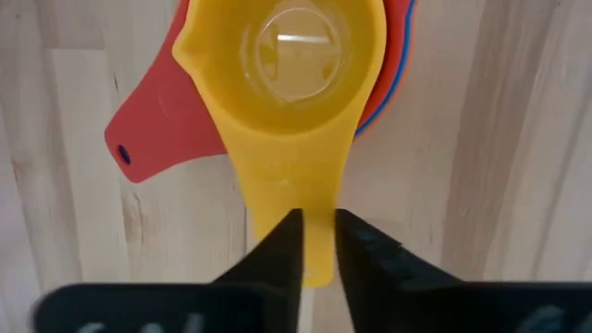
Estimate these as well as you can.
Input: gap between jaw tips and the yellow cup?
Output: 5.9 centimetres
